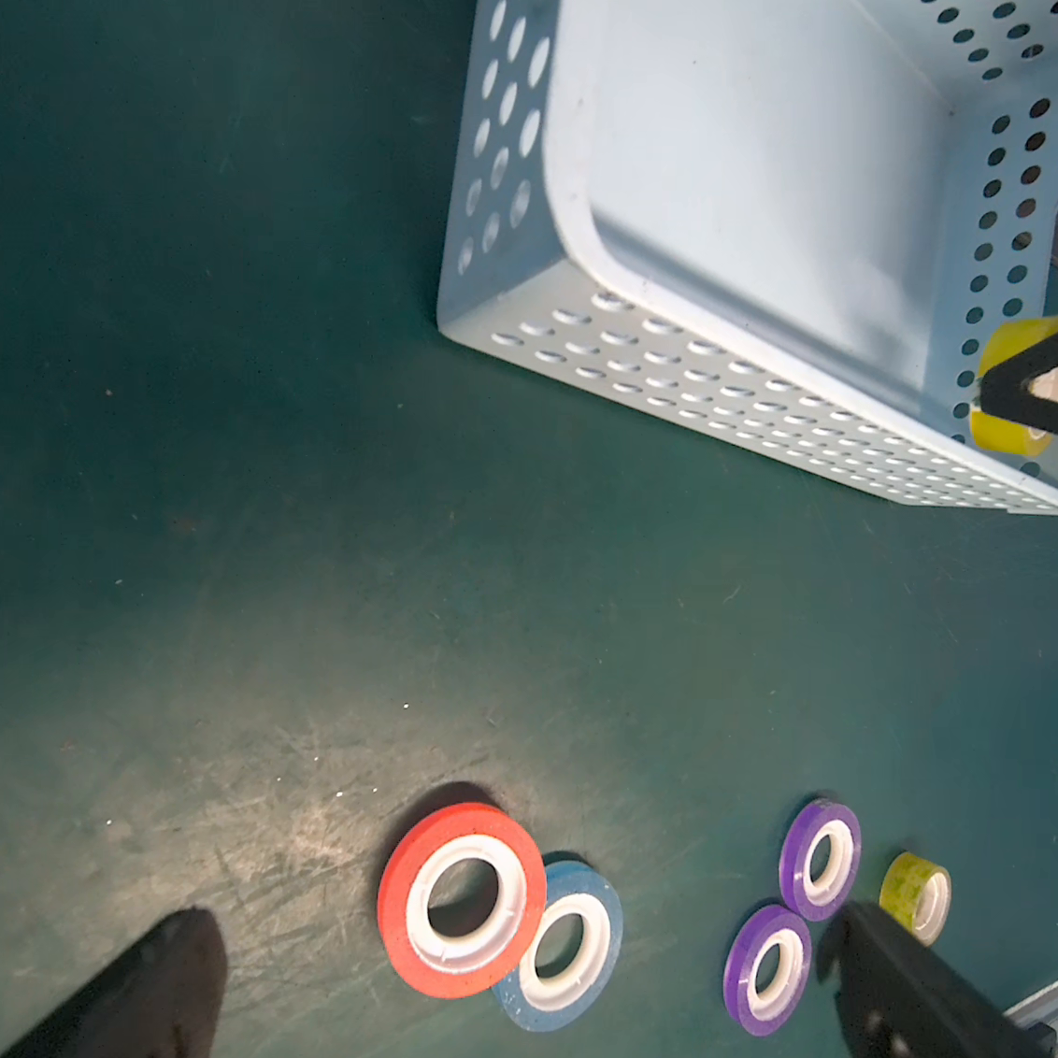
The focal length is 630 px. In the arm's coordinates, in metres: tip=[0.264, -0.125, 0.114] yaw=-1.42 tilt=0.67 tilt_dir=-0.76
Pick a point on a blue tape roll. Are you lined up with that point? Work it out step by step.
Blue tape roll: pixel (545, 1005)
Going straight down, the gripper lands at: (346, 706)
Gap right in the image ≈ 0.067 m
Gap up in the image ≈ -0.112 m
Image right, in the arm's axes = (cos(yaw), sin(yaw)) = (cos(-1.42), sin(-1.42)) = (0.150, -0.989)
Image up, in the arm's axes = (-sin(yaw), cos(yaw)) = (0.989, 0.150)
Move = gap right · image right + gap up · image up = 0.067 · (0.150, -0.989) + (-0.112) · (0.989, 0.150) = (-0.101, -0.083) m
Target = tip + move = (0.264, -0.125) + (-0.101, -0.083) = (0.163, -0.208) m
Length of the move = √((-0.101)² + (-0.083)²) = 0.131 m
Lined up (within 0.02 m)? 0.131 ≥ 0.02, so no
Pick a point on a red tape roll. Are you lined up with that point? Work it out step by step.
Red tape roll: pixel (445, 965)
Going straight down, the gripper lands at: (346, 706)
Gap right in the image ≈ 0.027 m
Gap up in the image ≈ -0.081 m
Image right, in the arm's axes = (cos(yaw), sin(yaw)) = (cos(-1.42), sin(-1.42)) = (0.150, -0.989)
Image up, in the arm's axes = (-sin(yaw), cos(yaw)) = (0.989, 0.150)
Move = gap right · image right + gap up · image up = 0.027 · (0.150, -0.989) + (-0.081) · (0.989, 0.150) = (-0.076, -0.039) m
Target = tip + move = (0.264, -0.125) + (-0.076, -0.039) = (0.188, -0.164) m
Length of the move = √((-0.076)² + (-0.039)²) = 0.085 m
Lined up (within 0.02 m)? 0.085 ≥ 0.02, so no
